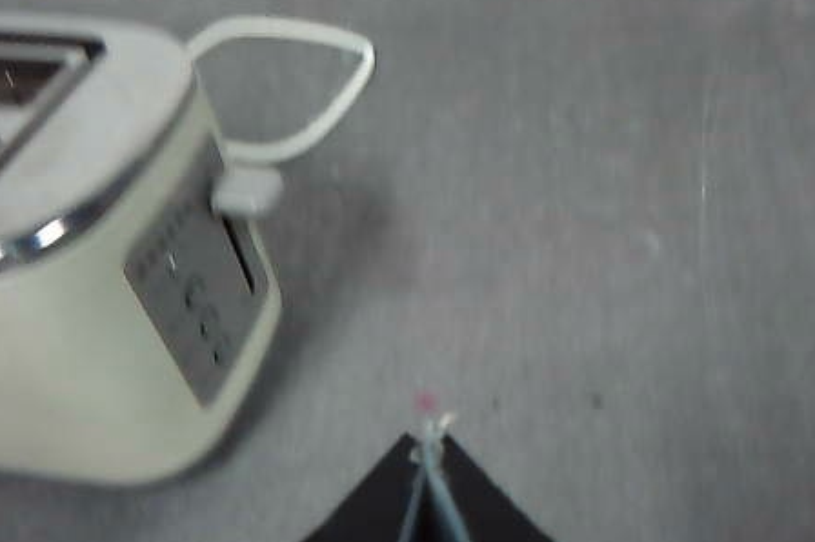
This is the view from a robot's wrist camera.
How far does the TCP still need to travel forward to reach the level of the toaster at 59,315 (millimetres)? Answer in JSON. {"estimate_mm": 160}
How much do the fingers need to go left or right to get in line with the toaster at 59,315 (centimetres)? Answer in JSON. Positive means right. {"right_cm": -13.7}
